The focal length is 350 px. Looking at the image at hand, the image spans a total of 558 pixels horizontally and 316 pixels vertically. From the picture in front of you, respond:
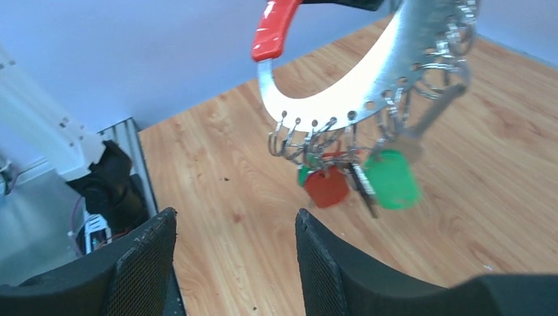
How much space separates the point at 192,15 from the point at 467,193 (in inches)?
23.95

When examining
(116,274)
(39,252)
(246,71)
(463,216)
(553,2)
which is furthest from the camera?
(246,71)

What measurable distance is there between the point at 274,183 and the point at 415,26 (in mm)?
444

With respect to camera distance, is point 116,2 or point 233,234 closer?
point 233,234

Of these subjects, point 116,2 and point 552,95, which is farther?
point 116,2

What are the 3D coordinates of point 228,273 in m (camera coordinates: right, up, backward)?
(-0.071, -0.161, -0.481)

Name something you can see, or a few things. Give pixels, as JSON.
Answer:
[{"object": "keyring", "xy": [344, 101]}, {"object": "keys", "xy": [351, 175]}]

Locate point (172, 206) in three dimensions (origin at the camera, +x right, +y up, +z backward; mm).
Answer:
(-185, -84, -589)

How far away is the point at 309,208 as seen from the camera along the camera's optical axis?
0.53 meters

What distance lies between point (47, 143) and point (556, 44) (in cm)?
81.4

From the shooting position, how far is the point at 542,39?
25.82 inches

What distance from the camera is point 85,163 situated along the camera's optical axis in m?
0.45

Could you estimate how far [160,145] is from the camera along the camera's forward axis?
2.340ft

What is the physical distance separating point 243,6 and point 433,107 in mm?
704

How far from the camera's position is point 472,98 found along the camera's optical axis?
62.2 centimetres

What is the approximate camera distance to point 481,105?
0.61 metres

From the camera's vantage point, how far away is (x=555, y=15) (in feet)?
2.04

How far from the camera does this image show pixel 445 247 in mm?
450
